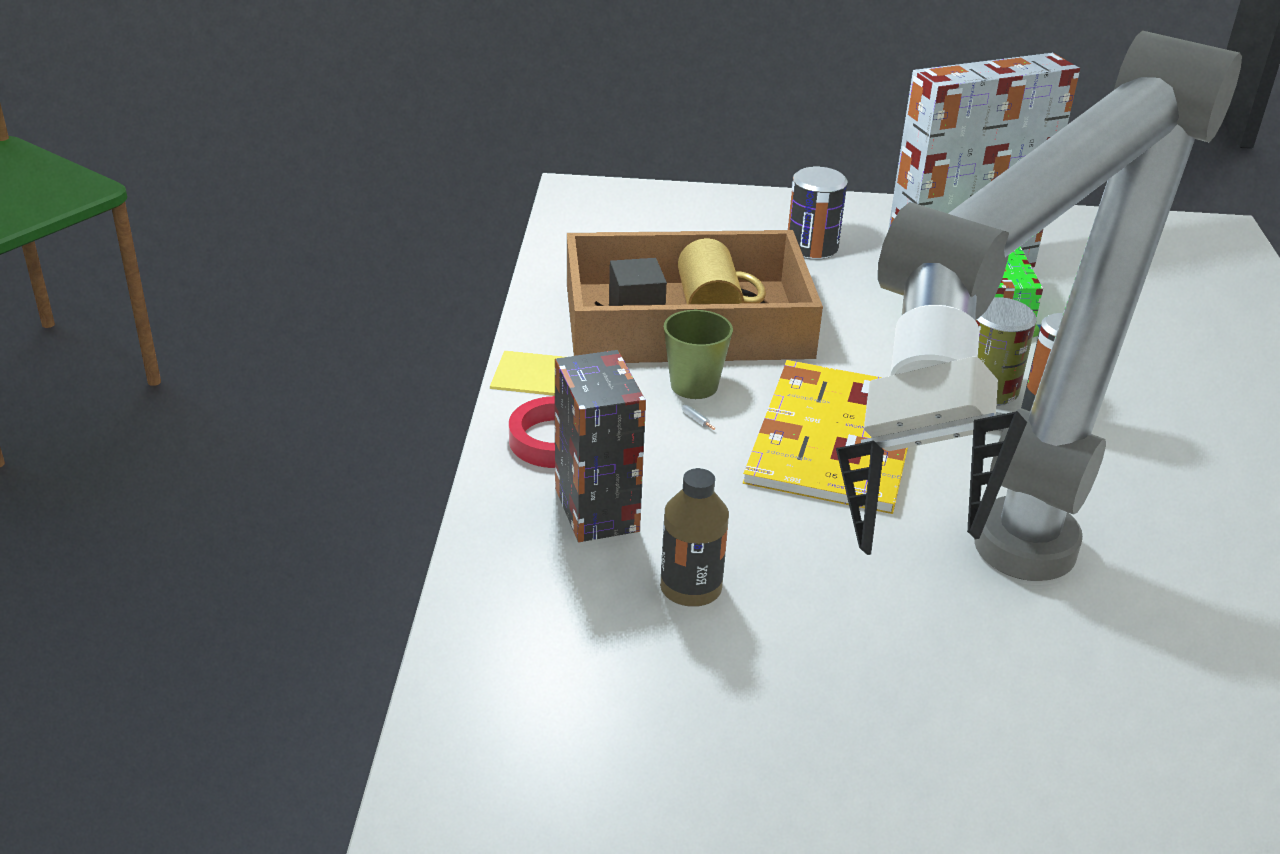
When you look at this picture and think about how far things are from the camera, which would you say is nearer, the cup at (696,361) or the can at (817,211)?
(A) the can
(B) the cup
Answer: (B) the cup
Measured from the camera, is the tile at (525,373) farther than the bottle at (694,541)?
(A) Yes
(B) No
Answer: (A) Yes
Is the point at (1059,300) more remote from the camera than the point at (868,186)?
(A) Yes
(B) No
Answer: (B) No
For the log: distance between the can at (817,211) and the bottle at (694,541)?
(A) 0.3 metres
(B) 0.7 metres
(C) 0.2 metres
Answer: (B) 0.7 metres
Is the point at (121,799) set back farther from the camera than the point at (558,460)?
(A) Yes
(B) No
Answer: (A) Yes
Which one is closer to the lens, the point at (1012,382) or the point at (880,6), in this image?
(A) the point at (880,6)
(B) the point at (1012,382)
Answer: (B) the point at (1012,382)
